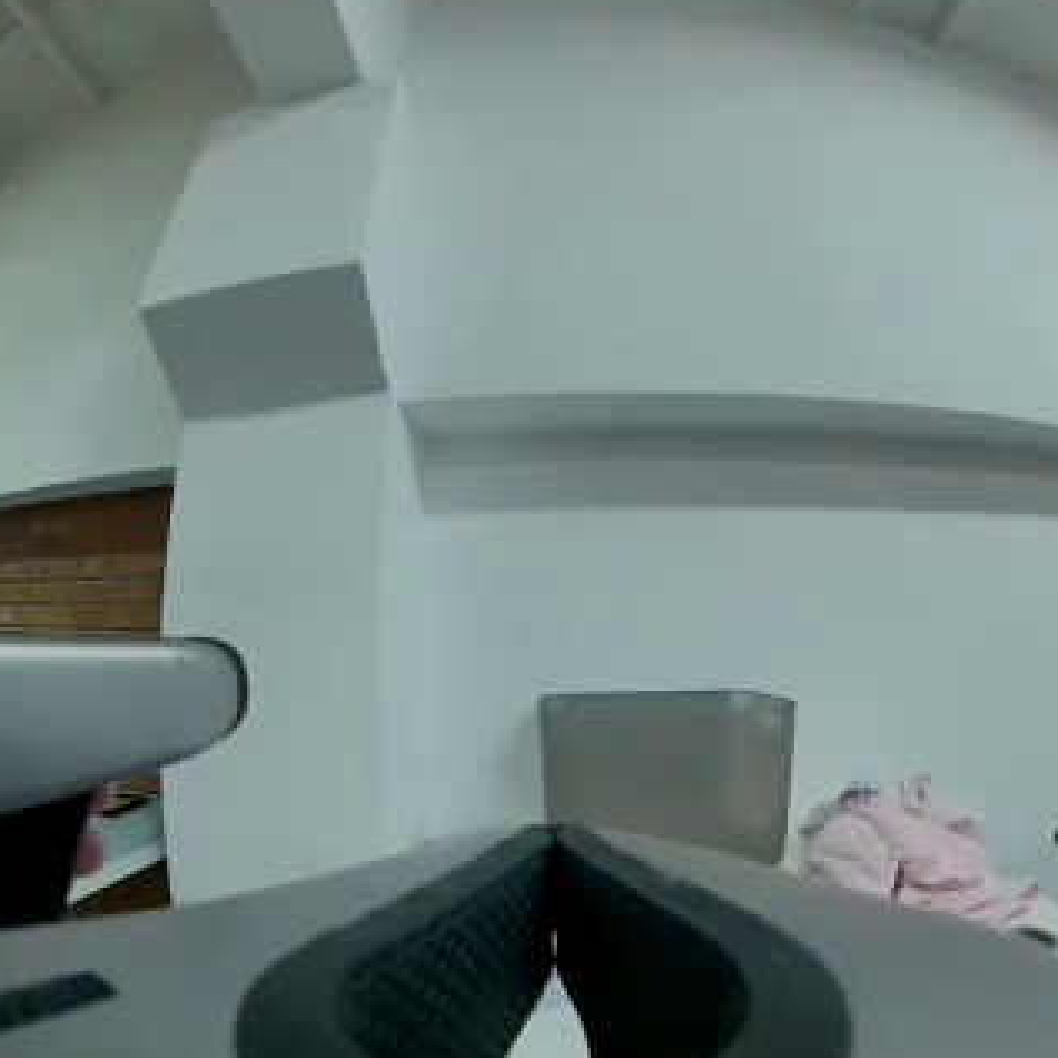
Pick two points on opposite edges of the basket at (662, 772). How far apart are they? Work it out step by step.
True size ≈ 33.6 cm
Edges: (541, 763), (788, 779)
Size in pixels = √((788 - 541)² + (779 - 763)²) = 248 px
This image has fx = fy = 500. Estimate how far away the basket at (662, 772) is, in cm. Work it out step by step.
Distance = focal length · true size / size in pixels = 500 · 33.6 / 248 = 67.7 cm
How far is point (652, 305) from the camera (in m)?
0.774
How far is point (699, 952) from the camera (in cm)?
6.5
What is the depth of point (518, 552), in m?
0.897
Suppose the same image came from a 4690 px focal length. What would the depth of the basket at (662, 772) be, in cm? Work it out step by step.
Distance = focal length · true size / size in pixels = 4690 · 33.6 / 248 = 635.4 cm
